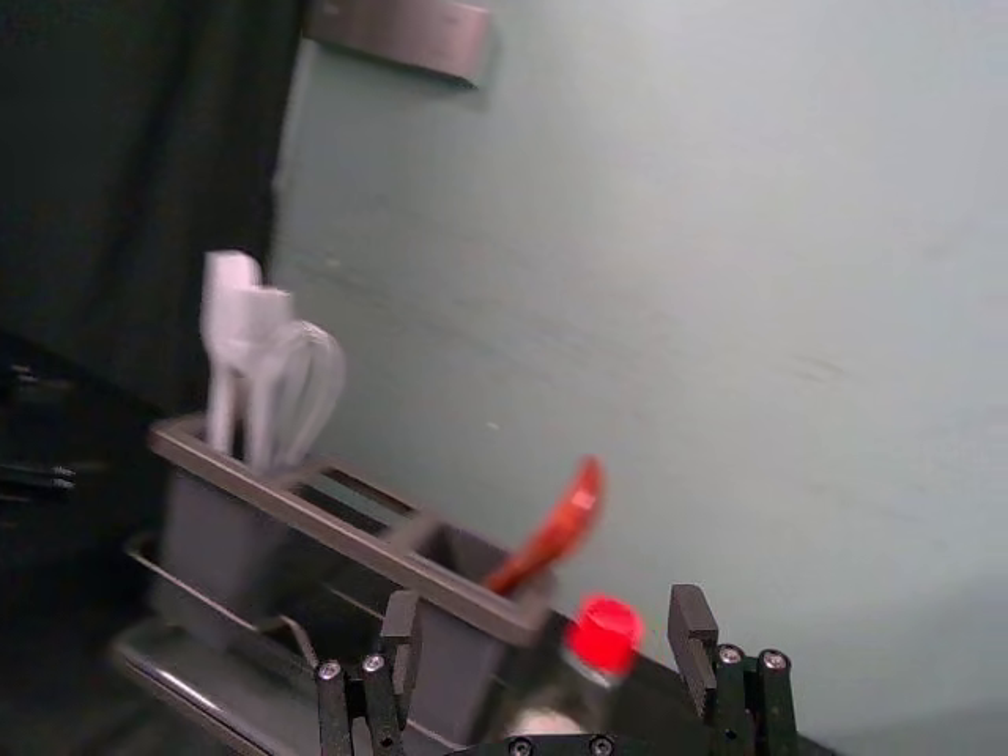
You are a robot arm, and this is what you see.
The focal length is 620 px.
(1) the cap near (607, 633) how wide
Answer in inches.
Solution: 1.2
